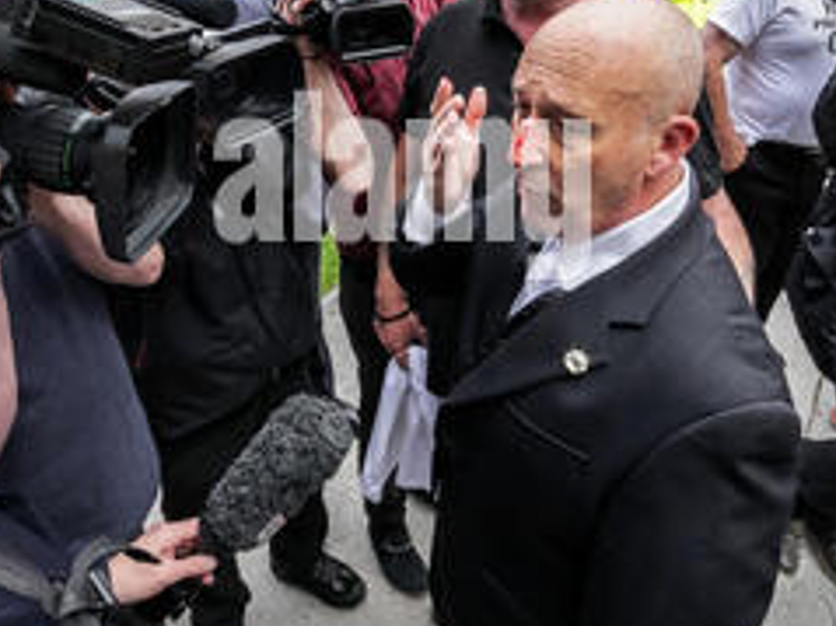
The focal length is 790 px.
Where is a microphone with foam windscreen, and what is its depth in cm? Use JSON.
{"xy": [267, 484], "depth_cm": 84.5}
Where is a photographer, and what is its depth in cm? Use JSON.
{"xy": [29, 274], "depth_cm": 90.2}
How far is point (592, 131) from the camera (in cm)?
84.9
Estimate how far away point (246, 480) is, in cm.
84.4
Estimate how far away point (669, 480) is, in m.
0.729
